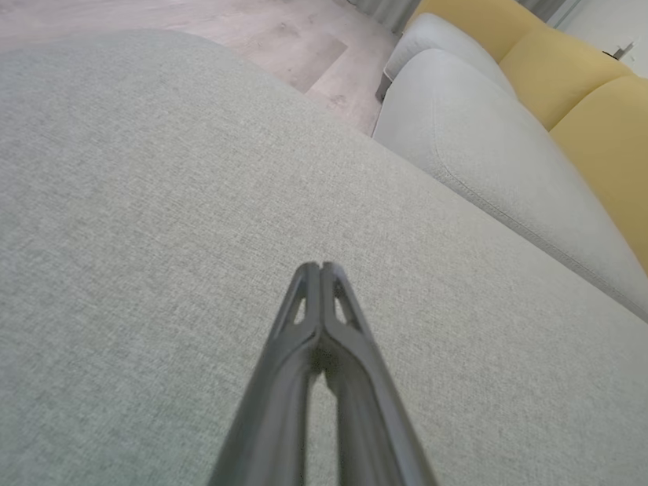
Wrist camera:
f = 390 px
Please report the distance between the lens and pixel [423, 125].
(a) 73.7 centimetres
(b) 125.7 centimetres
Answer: a
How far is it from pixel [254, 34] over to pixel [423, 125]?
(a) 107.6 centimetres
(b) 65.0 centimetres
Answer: a
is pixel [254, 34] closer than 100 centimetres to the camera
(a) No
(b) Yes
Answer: a
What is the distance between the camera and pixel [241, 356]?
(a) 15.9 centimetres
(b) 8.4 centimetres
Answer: a
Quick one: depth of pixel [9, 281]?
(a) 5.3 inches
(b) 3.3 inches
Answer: a
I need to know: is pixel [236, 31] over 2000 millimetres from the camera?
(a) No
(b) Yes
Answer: a
